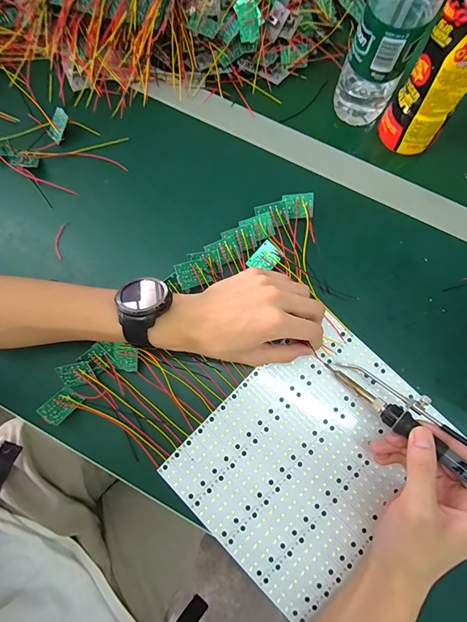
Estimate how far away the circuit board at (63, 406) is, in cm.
31.2
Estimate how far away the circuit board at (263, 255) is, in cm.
33.9
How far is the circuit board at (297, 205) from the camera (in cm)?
35.1
